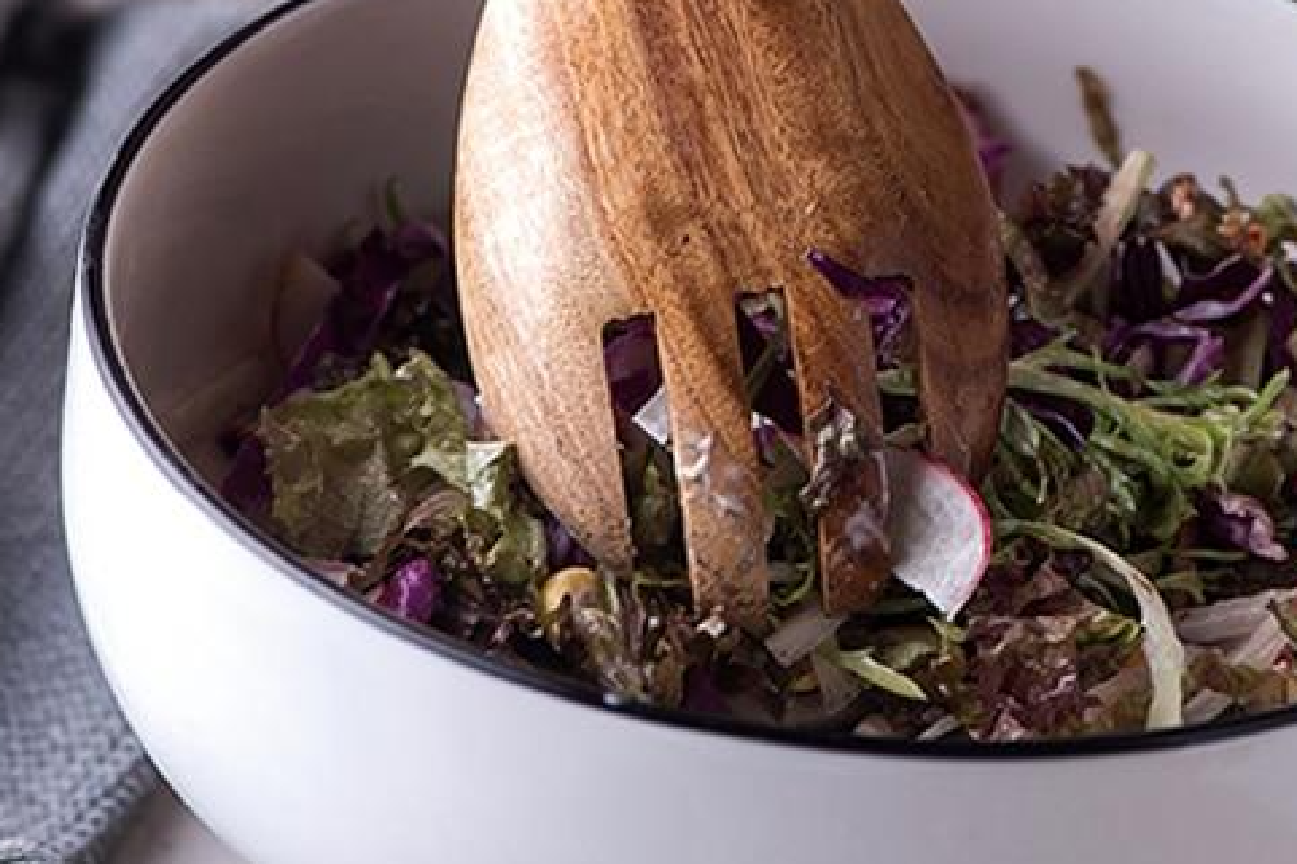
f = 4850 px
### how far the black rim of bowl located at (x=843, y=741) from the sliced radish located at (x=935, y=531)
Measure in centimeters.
Around 8.2 cm.

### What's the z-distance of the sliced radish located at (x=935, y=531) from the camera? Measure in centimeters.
Around 62.3 cm.

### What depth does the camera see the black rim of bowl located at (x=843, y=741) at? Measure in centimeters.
Around 54.3 cm.

